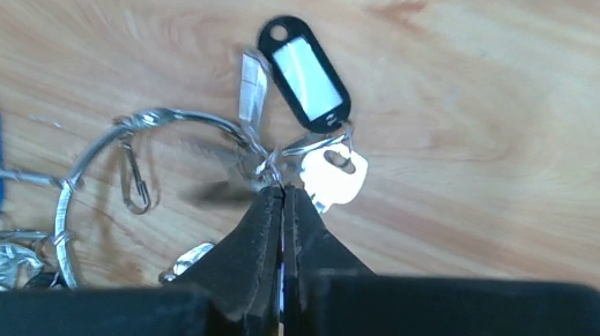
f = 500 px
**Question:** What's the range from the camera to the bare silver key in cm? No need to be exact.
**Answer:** It's 19 centimetres away.

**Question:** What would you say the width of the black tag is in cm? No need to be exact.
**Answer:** My estimate is 2 centimetres.

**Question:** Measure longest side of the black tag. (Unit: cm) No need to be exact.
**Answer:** close to 5 centimetres

